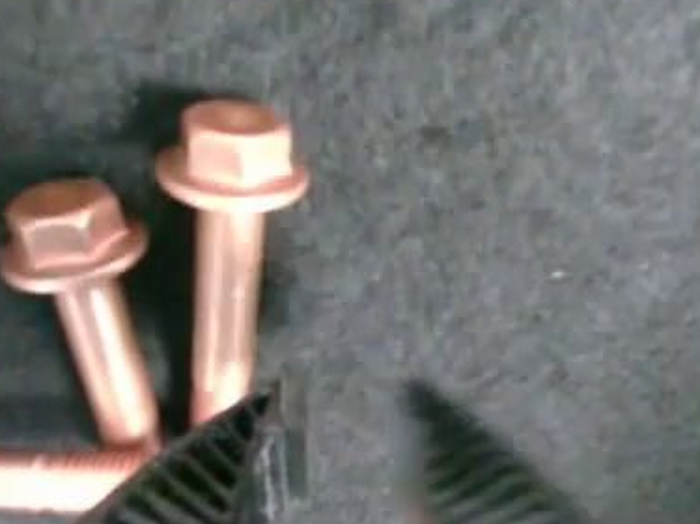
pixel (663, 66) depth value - 121 millimeters.
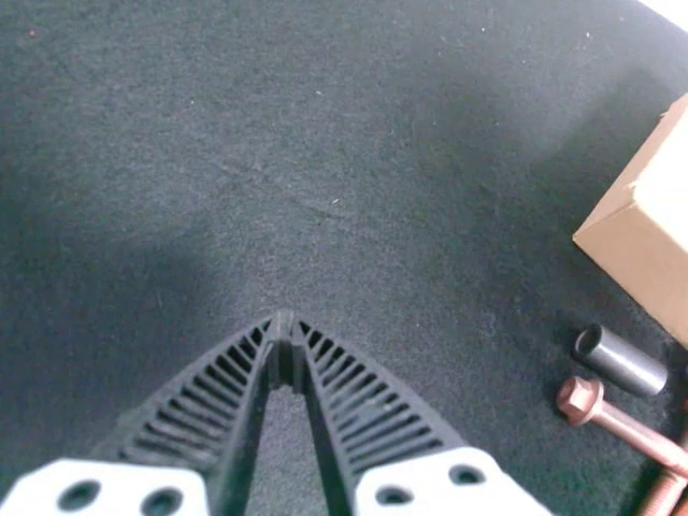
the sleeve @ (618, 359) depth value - 194 millimeters.
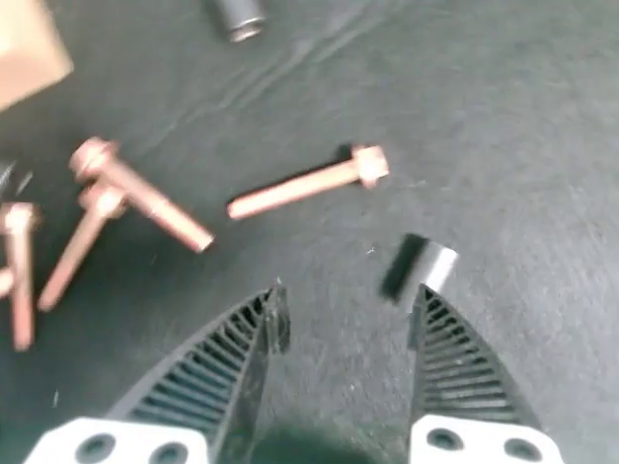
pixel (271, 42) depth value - 213 millimeters.
